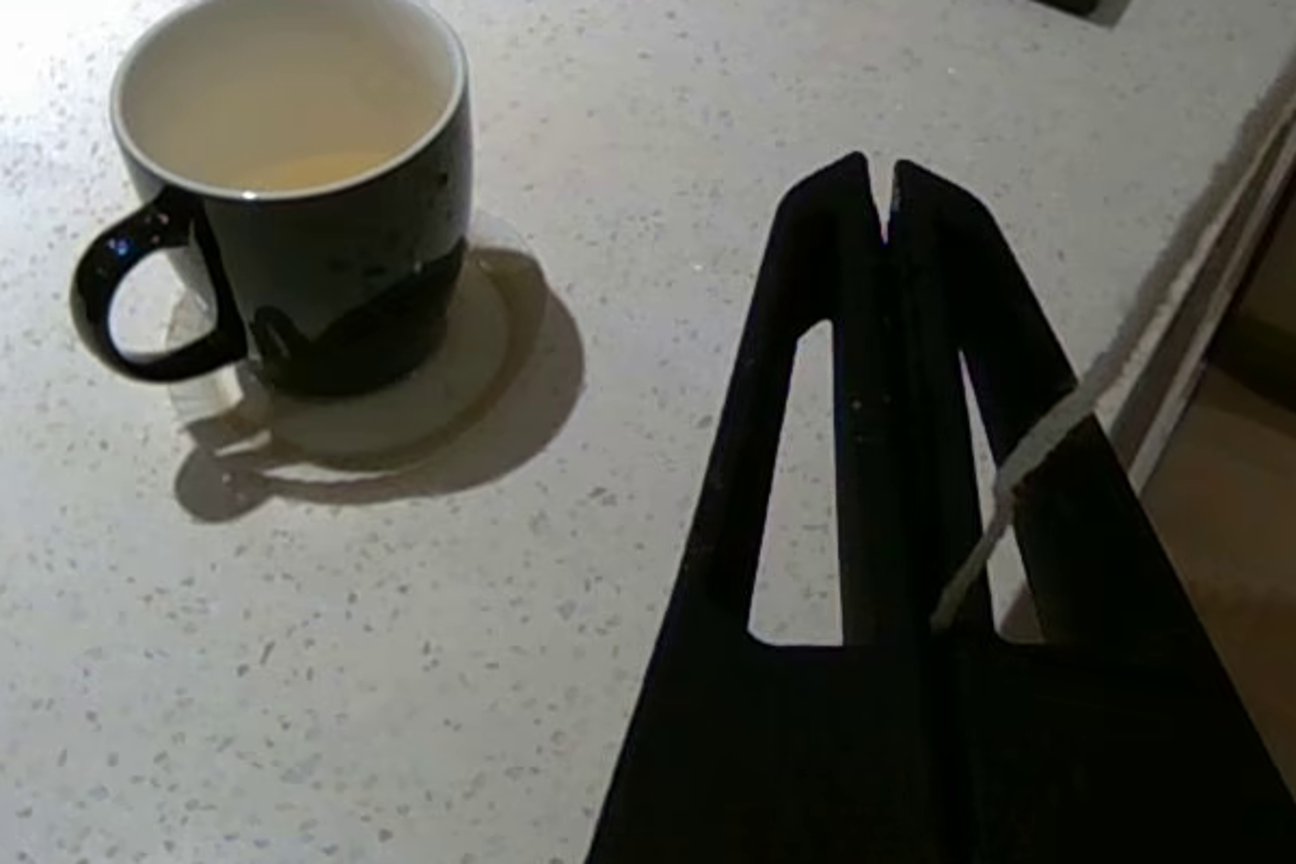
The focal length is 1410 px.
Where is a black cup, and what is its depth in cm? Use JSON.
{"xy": [292, 89], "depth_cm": 39.6}
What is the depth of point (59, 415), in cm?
40.8
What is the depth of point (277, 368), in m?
0.400
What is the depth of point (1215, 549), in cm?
131.6
